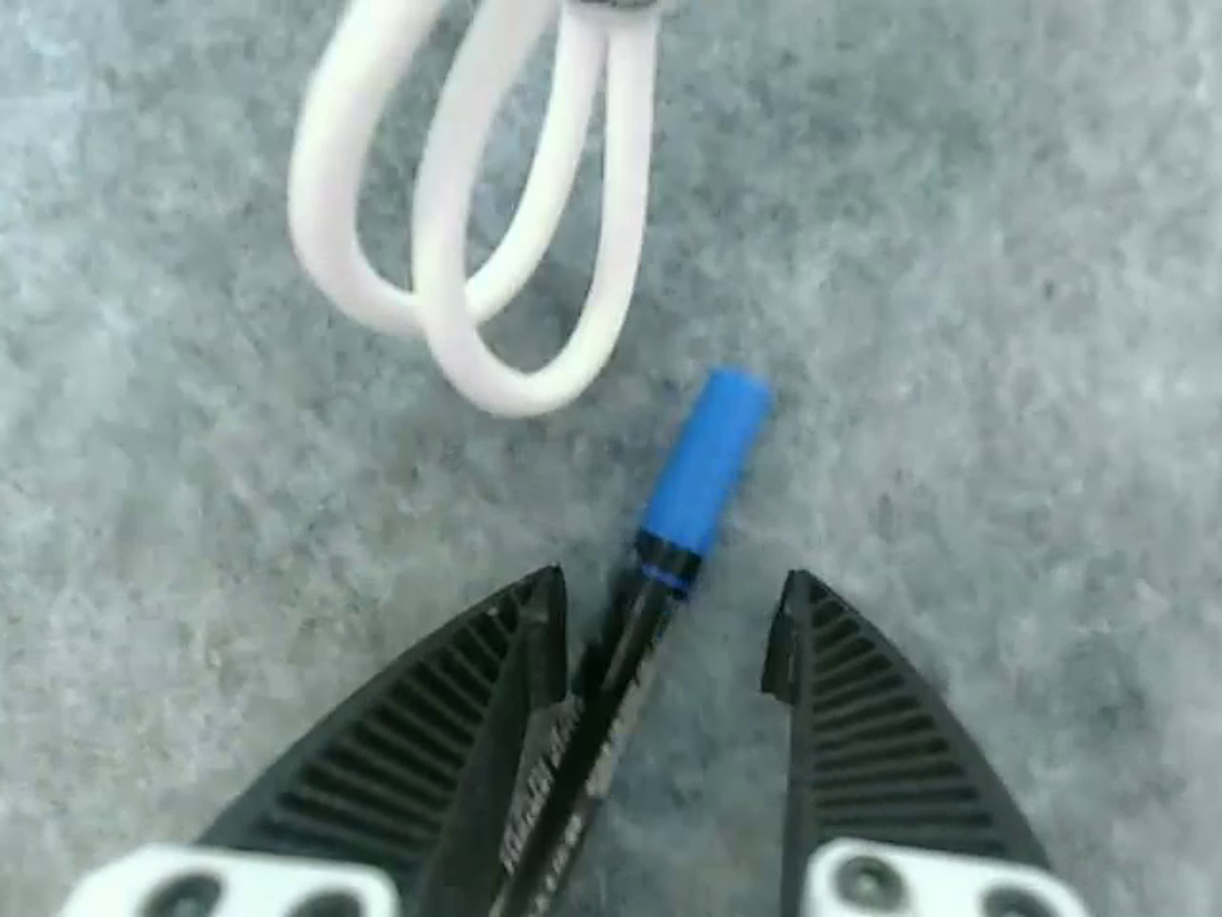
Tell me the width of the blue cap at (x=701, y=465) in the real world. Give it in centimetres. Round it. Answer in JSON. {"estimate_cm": 1}
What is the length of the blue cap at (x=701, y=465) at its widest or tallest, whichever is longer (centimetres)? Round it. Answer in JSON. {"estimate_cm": 3}
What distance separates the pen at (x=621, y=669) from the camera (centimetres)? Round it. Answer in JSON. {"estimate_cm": 12}
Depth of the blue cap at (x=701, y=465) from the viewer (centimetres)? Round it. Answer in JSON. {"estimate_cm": 12}
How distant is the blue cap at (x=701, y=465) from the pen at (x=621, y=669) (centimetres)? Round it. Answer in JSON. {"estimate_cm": 3}
